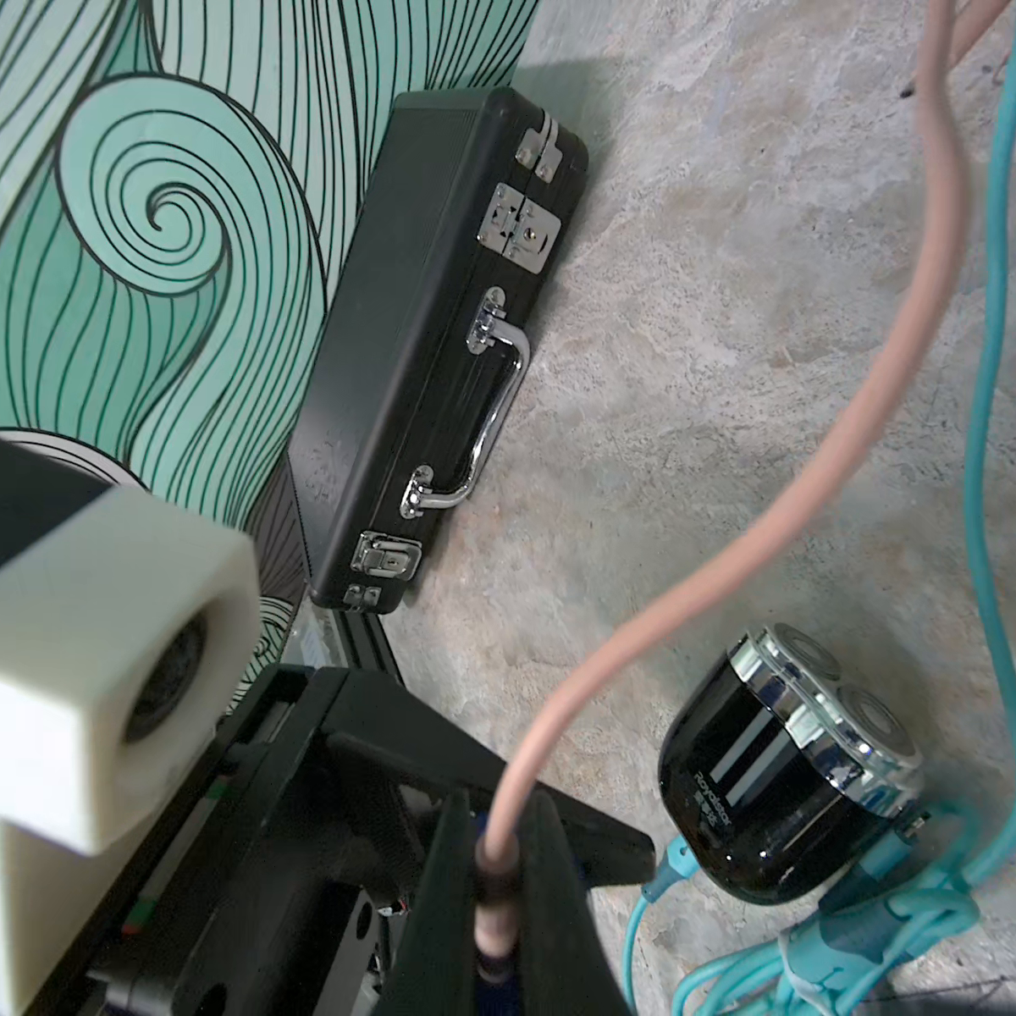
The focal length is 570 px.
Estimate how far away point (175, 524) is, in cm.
7.7
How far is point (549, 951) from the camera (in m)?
0.064
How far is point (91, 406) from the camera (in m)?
0.440
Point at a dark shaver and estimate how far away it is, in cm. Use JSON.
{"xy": [789, 774], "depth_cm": 15.2}
